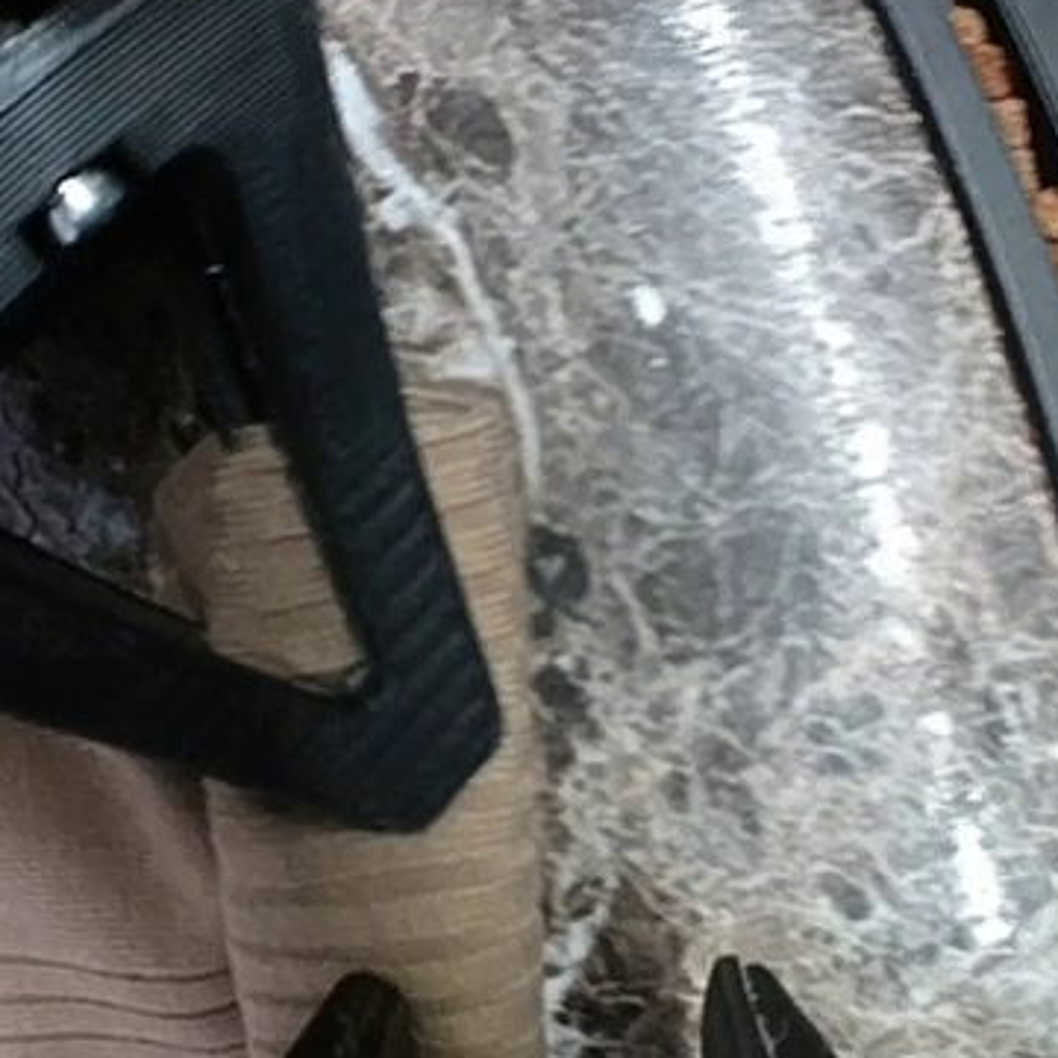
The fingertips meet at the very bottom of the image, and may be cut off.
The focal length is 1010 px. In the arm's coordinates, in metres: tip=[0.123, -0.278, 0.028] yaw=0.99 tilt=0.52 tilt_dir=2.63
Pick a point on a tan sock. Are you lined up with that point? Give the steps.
Tan sock: at (430, 909)
Where the gripper would land: (559, 996)
Offset right in the picture ~ -0.013 m
Offset up in the picture ~ 0.012 m
Picture right, in the arm's axes = (cos(yaw), sin(yaw)) = (cos(0.99), sin(0.99)) = (0.549, 0.836)
Picture up, in the arm's axes = (-sin(yaw), cos(yaw)) = (-0.836, 0.549)
Move = offset right * picture right + offset up * picture up = -0.013 * (0.549, 0.836) + 0.012 * (-0.836, 0.549) = (-0.017, -0.004) m
Target = tip + move = (0.123, -0.278) + (-0.017, -0.004) = (0.106, -0.282) m
Distance to move = sqrt((-0.017)**2 + (-0.004)**2) = 0.017 m
Lined up (within 0.02 m)? 0.017 < 0.02, so yes
